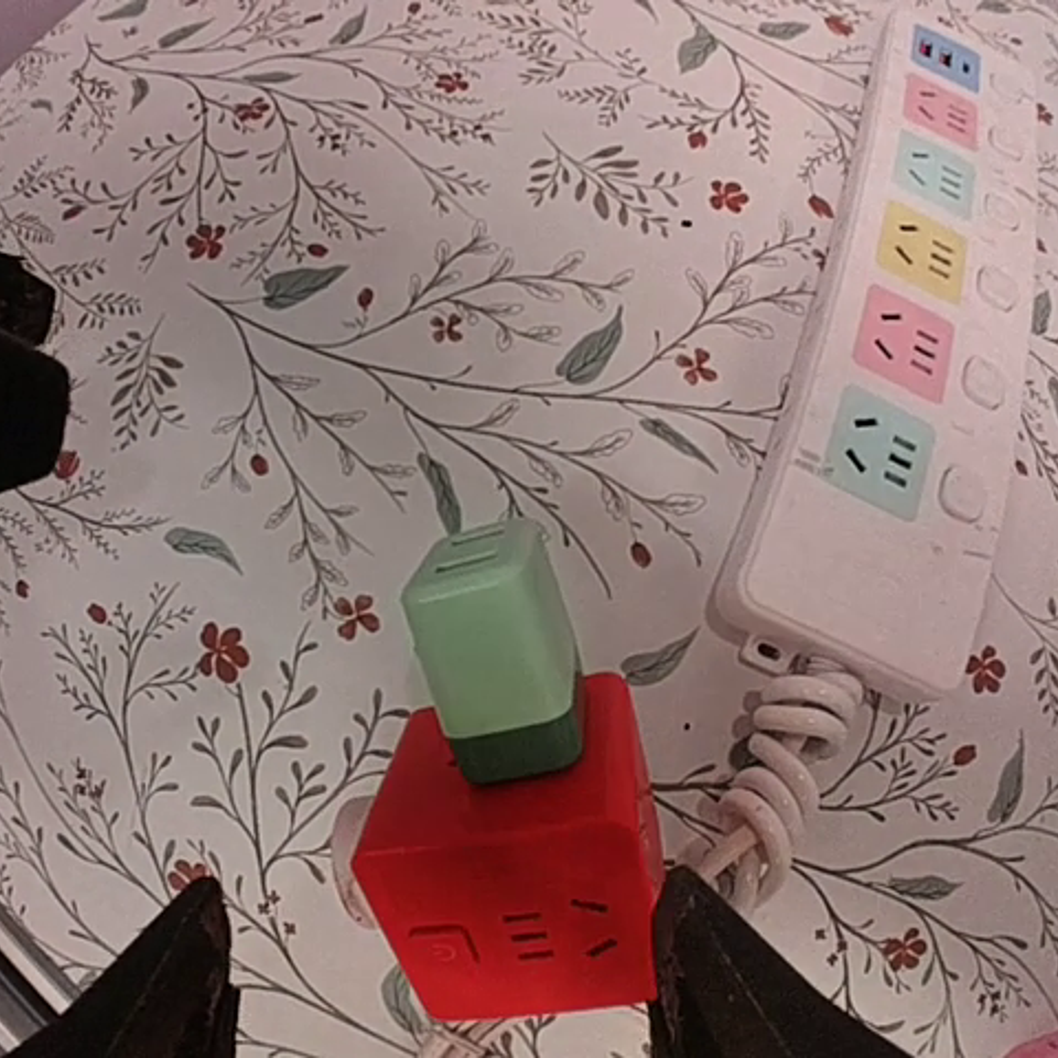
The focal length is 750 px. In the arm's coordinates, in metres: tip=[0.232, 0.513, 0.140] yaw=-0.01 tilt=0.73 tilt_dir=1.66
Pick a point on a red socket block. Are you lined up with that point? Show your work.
Red socket block: pixel (512, 891)
Where the gripper would land if lowered vertically: (459, 864)
Error right in the picture ≈ 0.010 m
Error up in the picture ≈ -0.007 m
Picture right, in the arm's axes = (cos(yaw), sin(yaw)) = (cos(-0.01), sin(-0.01)) = (1.000, -0.010)
Picture up, in the arm's axes = (-sin(yaw), cos(yaw)) = (0.010, 1.000)
Move = error right · picture right + error up · picture up = 0.010 · (1.000, -0.010) + (-0.007) · (0.010, 1.000) = (0.010, -0.007) m
Target = tip + move = (0.232, 0.513) + (0.010, -0.007) = (0.242, 0.506) m
Length of the move = √(0.010² + (-0.007)²) = 0.012 m
Lined up (within 0.02 m)? 0.012 < 0.02, so yes
